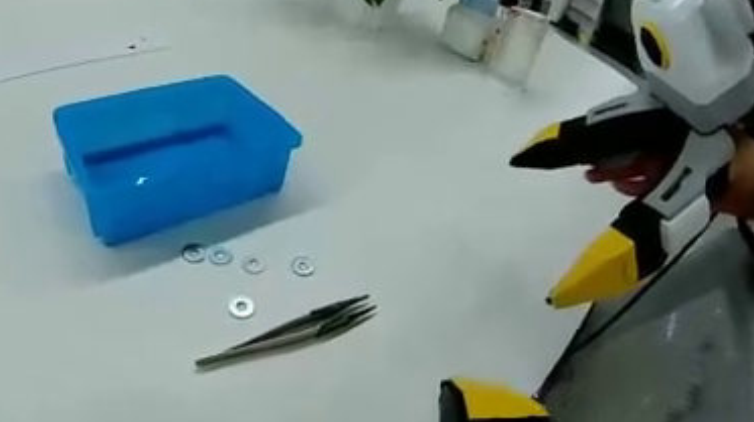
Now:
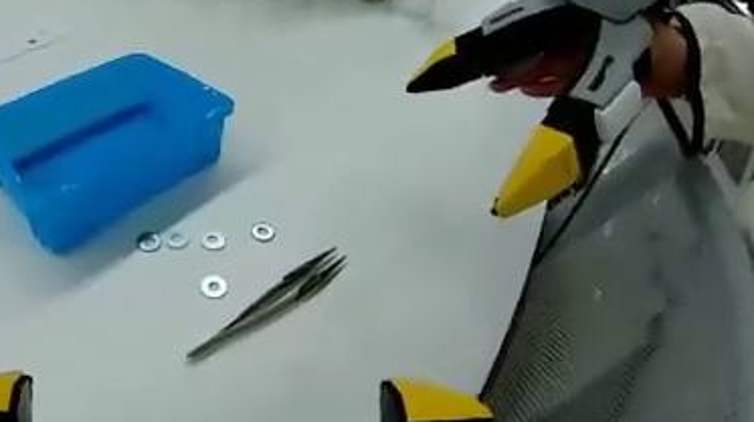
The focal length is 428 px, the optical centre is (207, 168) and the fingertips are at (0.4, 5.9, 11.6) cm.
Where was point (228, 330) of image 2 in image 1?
[242, 349]
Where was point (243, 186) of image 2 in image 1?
[299, 219]
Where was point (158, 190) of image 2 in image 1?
[217, 207]
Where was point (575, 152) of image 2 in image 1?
[634, 258]
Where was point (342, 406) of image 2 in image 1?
out of view
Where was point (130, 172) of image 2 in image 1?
[190, 184]
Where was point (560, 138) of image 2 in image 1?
[624, 242]
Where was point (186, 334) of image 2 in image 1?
[203, 345]
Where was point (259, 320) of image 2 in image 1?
[275, 346]
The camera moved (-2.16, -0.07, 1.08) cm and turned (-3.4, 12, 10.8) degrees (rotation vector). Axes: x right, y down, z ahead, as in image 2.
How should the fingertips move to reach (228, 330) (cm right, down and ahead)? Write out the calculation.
Match in image 1: (242, 349)
Lens distortion: too large to triangulate
Estimated depth ≈ 22.9 cm
Right of the camera ≈ 1.2 cm
Down from the camera ≈ 9.2 cm
Offset = (right, down, depth) - fingertips = (1.2, 9.2, 22.9) - (0.4, 5.9, 11.6) = (0.8, 3.3, 11.3) cm
Between the fingers? no
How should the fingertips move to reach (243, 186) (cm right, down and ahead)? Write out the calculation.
Match in image 1: (299, 219)
Lens distortion: small
Without the rotation = (299, 219) rotated by (3.4, -12, -10.8) degrees = (214, 183)
Shift in x = 214 - 243 = -29 px
Pixels from centre = 214 - 207 = 7 px
Depth = (focal length × move right - pixels from centre × move ahead) / shift = (428 × (-2.16) - 7 × 1.08) / (-29) = (-924.48 - 7.56) / (-29) = -932.04 / (-29) = 32.1 cm
Right of the camera = (x - centre x) × depth / focal length = (243 - 207) × 32.1 / 428 = 2.7 cm
Down from the camera = (y - centre y) × depth / focal length = (186 - 168) × 32.1 / 428 = 1.4 cm
Offset = (right, down, depth) - fingertips = (2.7, 1.4, 32.1) - (0.4, 5.9, 11.6) = (2.3, -4.5, 20.5) cm
Between the fingers? no
